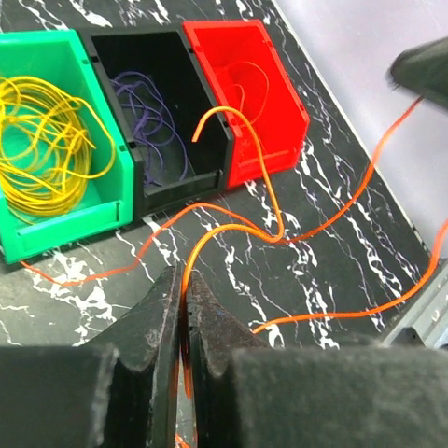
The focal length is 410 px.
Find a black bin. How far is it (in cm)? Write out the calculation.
Pixel: (149, 50)
Opposite edges: (138, 27), (190, 200)
Apparent span = sqrt((190 - 138)^2 + (200 - 27)^2) = 181 px
True span ≈ 18.2 cm
Distance from the camera = focal length * true span / apparent span = 410 * 18.2 / 181 = 41.2 cm
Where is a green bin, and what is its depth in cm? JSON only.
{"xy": [45, 55], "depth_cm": 36.6}
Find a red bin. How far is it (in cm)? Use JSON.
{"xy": [248, 79], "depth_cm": 52.6}
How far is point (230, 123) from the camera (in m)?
0.421
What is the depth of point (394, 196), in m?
0.646
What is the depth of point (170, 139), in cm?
47.3
